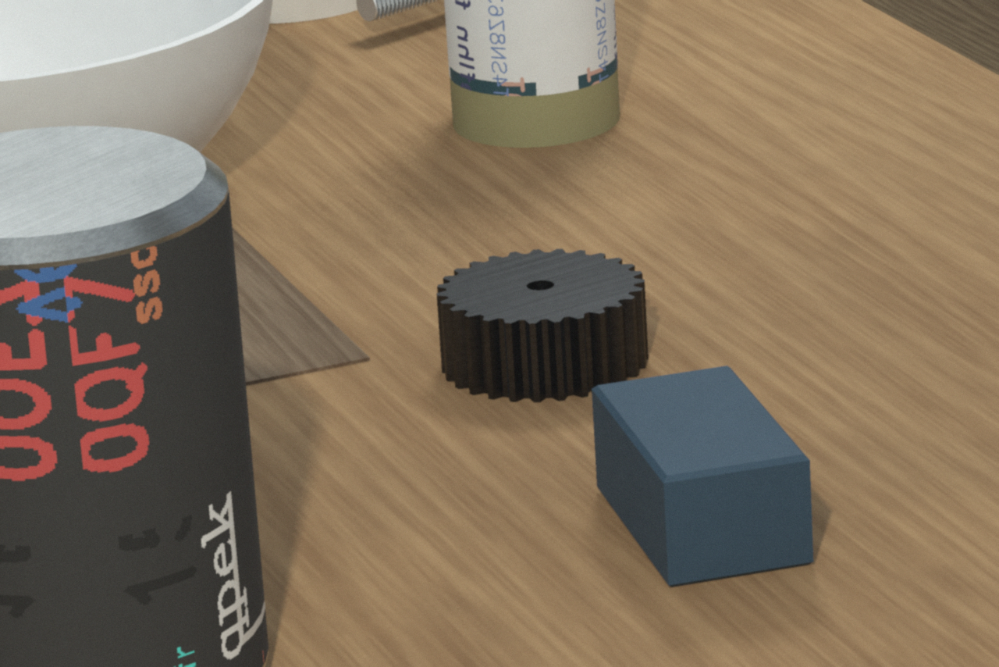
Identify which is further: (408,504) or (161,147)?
(408,504)

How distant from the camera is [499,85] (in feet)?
3.877

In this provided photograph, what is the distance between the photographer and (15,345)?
819 millimetres

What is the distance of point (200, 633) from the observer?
0.853 metres

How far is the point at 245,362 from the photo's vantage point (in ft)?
3.431

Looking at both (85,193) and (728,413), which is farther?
(728,413)

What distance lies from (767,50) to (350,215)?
0.171m

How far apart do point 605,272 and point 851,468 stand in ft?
0.323

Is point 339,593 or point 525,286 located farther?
point 525,286

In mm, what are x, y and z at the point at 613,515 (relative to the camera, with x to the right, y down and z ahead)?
(25, 40, 950)

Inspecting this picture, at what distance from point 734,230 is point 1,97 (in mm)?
193

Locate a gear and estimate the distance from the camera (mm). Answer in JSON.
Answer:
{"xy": [542, 325], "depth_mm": 1009}

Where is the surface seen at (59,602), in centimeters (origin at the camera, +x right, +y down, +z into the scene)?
(-8.6, 5.3, 83.9)

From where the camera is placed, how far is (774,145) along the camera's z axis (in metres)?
1.176

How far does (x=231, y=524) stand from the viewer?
0.855 m

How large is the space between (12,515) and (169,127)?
0.288m

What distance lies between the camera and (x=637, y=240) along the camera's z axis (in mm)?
1113

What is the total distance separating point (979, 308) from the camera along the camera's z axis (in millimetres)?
1053
